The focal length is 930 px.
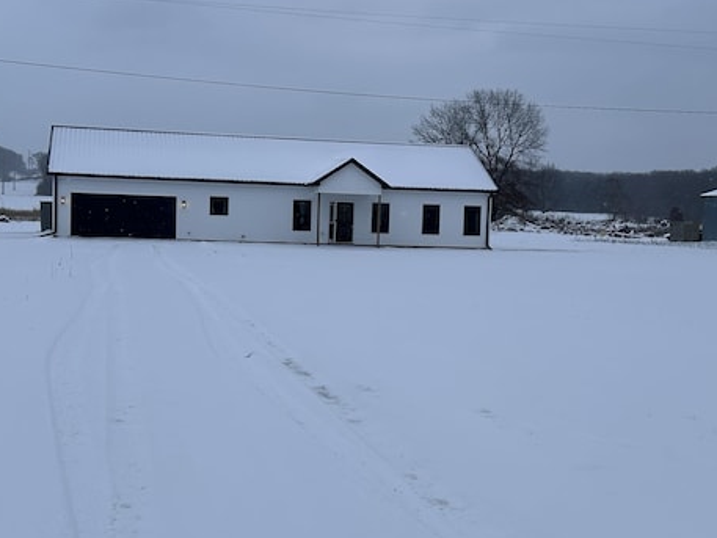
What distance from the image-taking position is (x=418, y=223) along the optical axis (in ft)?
151

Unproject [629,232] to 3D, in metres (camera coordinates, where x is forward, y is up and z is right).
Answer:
(73.95, 2.86, 21.53)

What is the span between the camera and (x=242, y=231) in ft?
143

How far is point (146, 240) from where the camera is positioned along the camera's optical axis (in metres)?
40.8

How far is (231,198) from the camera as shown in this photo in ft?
143

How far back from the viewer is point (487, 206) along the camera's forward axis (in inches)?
1835

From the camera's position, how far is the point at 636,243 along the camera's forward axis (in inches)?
2232

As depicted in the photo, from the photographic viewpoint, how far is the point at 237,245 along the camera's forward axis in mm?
39741

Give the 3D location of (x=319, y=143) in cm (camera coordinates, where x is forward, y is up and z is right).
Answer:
(4929, 663, -207)

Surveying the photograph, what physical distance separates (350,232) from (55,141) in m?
14.6

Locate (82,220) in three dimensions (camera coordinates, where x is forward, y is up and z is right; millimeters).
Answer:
(41775, 2185, -12404)

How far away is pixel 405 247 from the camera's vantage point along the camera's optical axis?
1790 inches

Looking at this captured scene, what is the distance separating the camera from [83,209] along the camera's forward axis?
137 feet
